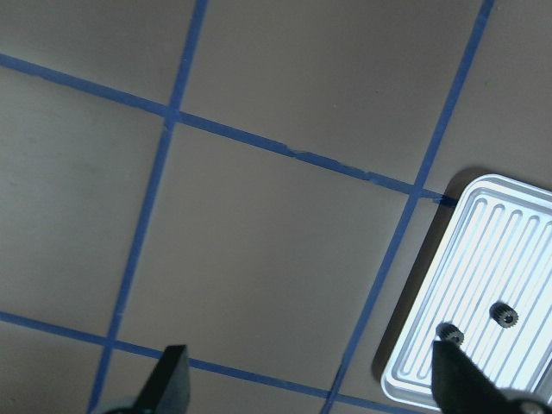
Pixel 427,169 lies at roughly 15 inches from the camera.
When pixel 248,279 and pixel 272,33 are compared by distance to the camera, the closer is pixel 272,33.
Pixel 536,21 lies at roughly 14 inches from the camera.
